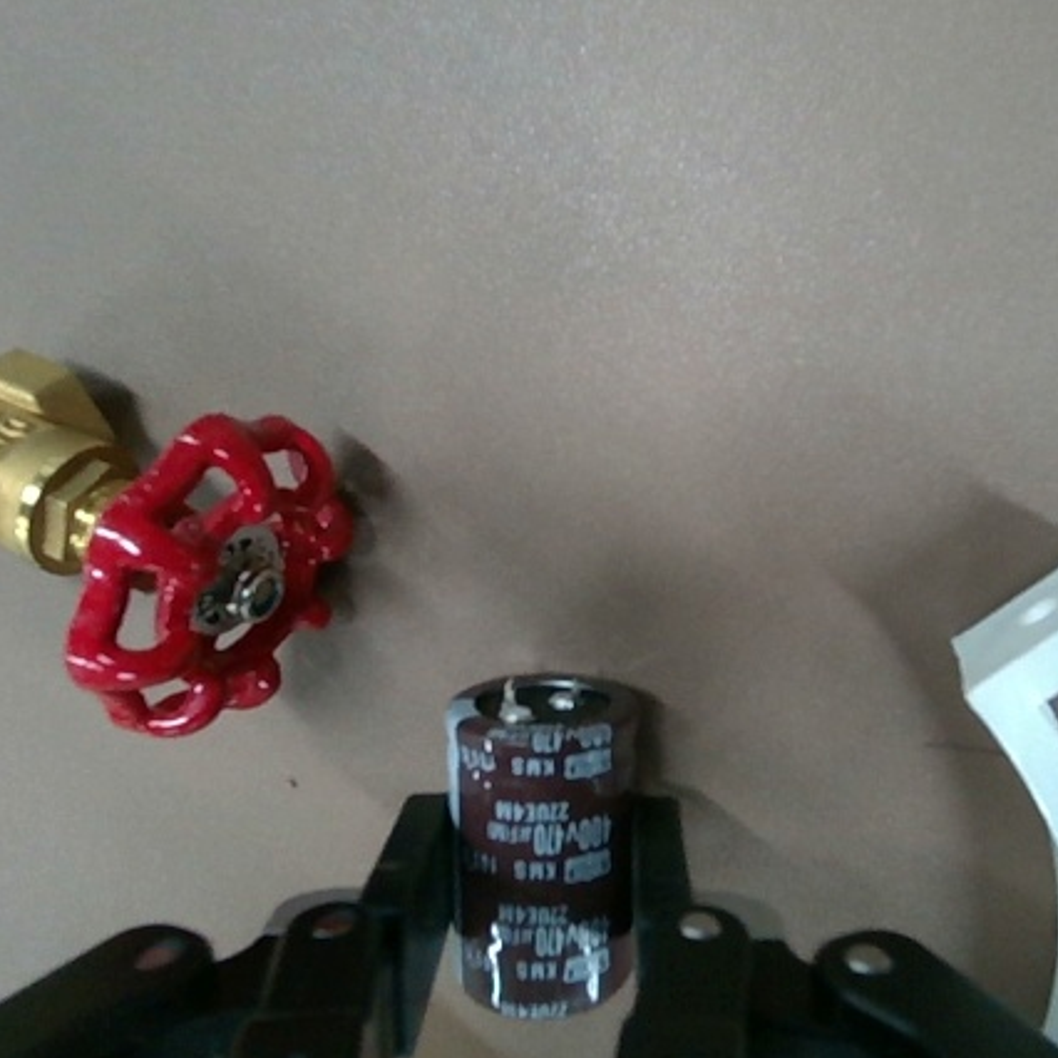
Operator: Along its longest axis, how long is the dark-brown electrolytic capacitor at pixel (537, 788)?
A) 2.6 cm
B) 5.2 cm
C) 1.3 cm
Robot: B
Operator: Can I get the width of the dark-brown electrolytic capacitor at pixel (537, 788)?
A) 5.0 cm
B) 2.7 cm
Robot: B
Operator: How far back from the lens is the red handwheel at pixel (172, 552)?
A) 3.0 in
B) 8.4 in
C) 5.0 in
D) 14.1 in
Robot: C
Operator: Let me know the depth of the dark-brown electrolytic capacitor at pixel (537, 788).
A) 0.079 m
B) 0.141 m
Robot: B
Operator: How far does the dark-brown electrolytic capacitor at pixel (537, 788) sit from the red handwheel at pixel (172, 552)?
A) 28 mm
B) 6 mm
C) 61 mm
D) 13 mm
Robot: C
